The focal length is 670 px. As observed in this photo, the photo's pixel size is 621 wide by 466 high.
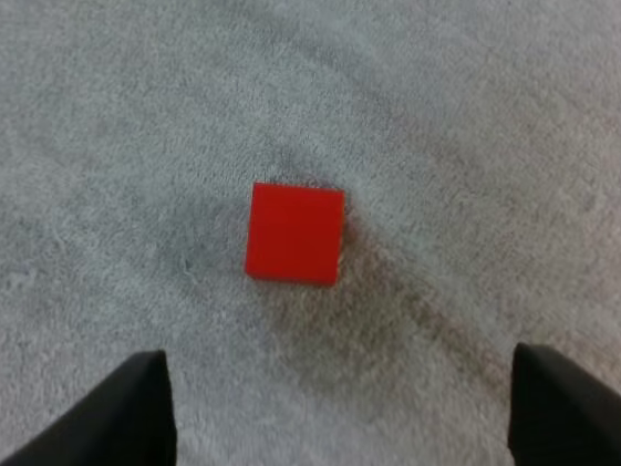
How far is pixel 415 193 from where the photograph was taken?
0.328 metres

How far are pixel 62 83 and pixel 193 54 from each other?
6.4 centimetres

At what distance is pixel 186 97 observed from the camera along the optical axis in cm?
33.2

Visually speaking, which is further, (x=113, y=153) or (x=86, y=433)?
(x=113, y=153)

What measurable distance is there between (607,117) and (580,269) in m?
0.077

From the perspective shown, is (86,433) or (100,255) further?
(100,255)

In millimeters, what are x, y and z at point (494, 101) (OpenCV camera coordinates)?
(90, -65, 336)

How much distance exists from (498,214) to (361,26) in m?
0.115

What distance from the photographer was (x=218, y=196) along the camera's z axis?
324 millimetres

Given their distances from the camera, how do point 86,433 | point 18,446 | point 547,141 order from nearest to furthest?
1. point 86,433
2. point 18,446
3. point 547,141

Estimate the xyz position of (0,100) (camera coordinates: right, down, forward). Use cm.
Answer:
(-14.9, -6.4, 32.8)

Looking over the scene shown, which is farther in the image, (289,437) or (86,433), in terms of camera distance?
(289,437)

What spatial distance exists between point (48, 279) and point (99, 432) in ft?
0.812

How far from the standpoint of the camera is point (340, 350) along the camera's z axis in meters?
0.314

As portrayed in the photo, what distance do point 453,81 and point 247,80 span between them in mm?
102

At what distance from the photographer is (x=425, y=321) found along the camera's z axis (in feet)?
1.043

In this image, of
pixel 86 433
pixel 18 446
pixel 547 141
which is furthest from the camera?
pixel 547 141

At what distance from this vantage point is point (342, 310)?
0.317 m

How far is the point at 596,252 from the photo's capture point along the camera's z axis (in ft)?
1.070

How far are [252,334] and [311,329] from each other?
28 mm

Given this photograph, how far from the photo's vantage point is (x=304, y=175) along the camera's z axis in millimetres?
326

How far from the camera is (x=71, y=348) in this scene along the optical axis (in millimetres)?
310

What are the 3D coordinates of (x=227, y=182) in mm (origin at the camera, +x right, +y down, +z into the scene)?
(-40, -25, 326)
